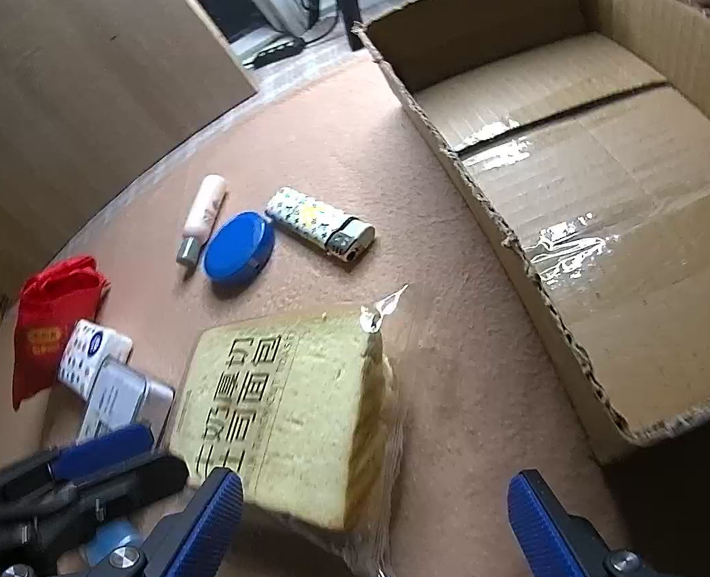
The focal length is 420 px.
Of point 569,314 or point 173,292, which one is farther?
point 173,292

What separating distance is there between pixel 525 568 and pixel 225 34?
623 millimetres

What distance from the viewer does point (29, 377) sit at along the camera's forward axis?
0.279m

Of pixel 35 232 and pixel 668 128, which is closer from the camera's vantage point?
pixel 668 128

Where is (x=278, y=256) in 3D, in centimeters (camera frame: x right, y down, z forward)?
(-4.5, -2.0, 24.8)

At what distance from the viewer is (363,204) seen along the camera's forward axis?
0.236m

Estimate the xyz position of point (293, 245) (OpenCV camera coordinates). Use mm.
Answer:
(-36, -26, 246)

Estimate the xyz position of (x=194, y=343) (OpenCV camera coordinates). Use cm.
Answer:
(-10.2, 3.2, 25.0)

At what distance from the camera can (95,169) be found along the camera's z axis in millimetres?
442

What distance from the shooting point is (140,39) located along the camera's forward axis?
0.337m

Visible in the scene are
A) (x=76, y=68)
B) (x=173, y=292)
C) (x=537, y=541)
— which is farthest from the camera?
(x=76, y=68)

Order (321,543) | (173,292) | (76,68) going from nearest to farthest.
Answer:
(321,543)
(173,292)
(76,68)

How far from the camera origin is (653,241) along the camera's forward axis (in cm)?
14.6

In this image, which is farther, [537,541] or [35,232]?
[35,232]

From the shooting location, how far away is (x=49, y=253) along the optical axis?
20.86 inches

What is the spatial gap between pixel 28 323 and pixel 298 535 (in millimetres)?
274

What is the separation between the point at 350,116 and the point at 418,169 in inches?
3.53

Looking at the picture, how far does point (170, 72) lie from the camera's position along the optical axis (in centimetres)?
37.1

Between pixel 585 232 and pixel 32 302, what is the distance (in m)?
0.370

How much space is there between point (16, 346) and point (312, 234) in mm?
271

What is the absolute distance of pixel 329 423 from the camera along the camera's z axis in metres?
0.148

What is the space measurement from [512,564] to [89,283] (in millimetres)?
376

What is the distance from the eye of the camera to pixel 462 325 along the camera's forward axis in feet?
0.569
